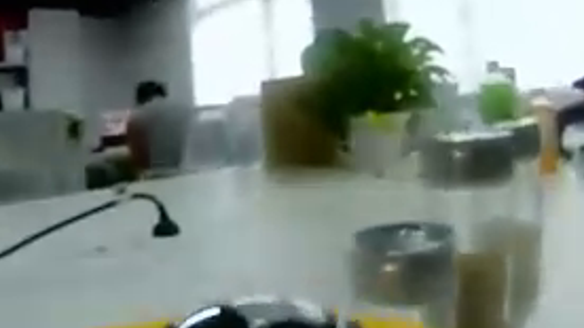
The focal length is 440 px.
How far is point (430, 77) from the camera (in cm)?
104.7
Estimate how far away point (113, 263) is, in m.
0.445
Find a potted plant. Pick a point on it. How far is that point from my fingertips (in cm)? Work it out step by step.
Where the fingertips would meet: pixel (258, 300), depth ≈ 12.4 cm
Potted plant: pixel (373, 73), depth ≈ 102.1 cm
Ahead = object depth - fingertip depth = 102.1 - 12.4 = 89.7 cm
Right of the fingertips ≈ 25.5 cm
Down from the fingertips ≈ -18.5 cm
Distance = √(ahead² + right² + down²) = √(89.7² + 25.5² + (-18.5)²) = 95.1 cm
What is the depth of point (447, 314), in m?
0.158
